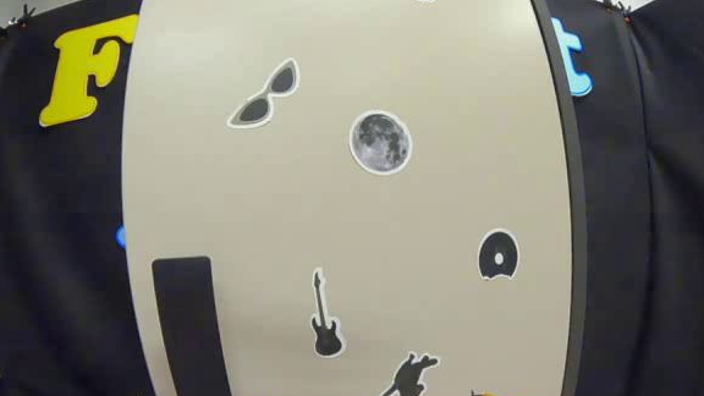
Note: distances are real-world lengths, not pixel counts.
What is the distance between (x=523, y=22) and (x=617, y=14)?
1160 millimetres

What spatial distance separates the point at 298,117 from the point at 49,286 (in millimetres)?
865

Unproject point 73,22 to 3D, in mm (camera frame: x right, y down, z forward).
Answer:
(-789, -600, 827)

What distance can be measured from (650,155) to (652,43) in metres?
0.440

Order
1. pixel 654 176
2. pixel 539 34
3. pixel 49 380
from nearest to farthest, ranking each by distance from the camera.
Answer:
pixel 539 34, pixel 49 380, pixel 654 176

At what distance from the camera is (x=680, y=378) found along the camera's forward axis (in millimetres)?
763

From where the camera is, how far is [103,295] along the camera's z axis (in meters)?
0.752

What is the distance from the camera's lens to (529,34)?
338 mm

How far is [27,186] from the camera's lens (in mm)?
751

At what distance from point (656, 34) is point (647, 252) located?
0.807m

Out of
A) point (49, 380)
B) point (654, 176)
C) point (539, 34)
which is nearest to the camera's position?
point (539, 34)

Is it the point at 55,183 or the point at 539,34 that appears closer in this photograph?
the point at 539,34

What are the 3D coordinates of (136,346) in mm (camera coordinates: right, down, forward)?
(-490, 364, 746)

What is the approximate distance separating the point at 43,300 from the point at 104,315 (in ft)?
0.599

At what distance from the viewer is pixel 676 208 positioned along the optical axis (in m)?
0.889

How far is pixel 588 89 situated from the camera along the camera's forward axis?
3.208 feet

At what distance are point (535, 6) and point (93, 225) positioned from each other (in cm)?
92.6

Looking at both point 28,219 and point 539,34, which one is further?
point 28,219

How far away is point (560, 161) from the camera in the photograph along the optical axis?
0.327 meters

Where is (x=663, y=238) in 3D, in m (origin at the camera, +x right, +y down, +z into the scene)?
(0.924, 0.111, 0.928)

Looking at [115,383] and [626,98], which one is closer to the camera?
[115,383]

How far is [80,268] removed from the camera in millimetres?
753

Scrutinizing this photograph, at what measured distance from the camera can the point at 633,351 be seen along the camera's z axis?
3.148 feet
